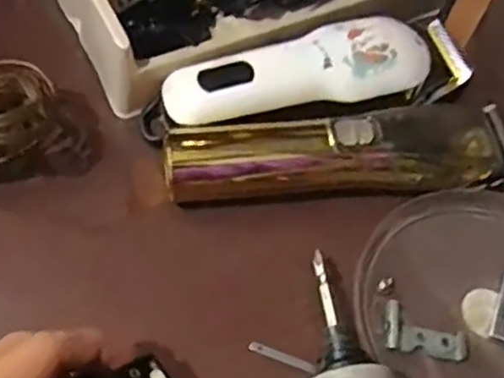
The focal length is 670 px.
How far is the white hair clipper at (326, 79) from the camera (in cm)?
36.8
